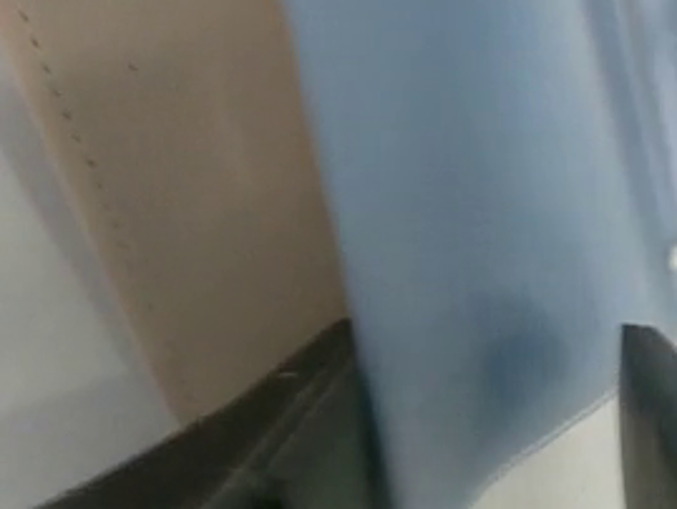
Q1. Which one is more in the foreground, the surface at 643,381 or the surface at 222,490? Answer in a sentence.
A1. Of the two, the surface at 643,381 and the surface at 222,490, the one nearest the camera is the surface at 222,490.

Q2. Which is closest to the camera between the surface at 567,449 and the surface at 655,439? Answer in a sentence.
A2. Looking at the surface at 567,449 and the surface at 655,439, what sits nearer the lens is the surface at 655,439.

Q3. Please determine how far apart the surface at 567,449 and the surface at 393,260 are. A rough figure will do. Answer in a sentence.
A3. The surface at 393,260 lies at a distance from the surface at 567,449 of about 0.05m.

